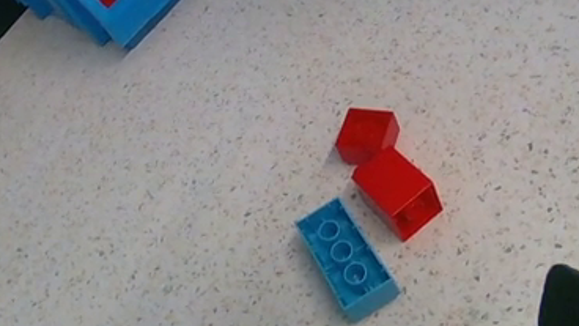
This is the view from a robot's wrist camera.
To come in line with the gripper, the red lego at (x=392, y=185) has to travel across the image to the left.
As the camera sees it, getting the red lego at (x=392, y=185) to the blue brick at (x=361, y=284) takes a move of 2.2 cm to the left, 5.1 cm down and 2.0 cm back.
